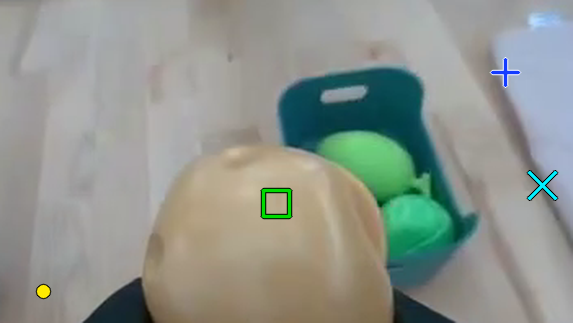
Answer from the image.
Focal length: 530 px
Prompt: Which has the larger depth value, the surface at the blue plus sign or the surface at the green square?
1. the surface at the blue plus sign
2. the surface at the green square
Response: 1. the surface at the blue plus sign

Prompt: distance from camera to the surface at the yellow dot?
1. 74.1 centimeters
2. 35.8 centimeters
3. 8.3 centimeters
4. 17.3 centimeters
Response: 2. 35.8 centimeters

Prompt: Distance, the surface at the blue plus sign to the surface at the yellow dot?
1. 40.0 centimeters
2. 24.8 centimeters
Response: 1. 40.0 centimeters

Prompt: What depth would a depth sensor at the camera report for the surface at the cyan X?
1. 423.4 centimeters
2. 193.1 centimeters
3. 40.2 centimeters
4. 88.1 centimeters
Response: 3. 40.2 centimeters

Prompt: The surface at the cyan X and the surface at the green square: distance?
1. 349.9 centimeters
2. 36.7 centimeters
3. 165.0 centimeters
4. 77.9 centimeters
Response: 2. 36.7 centimeters

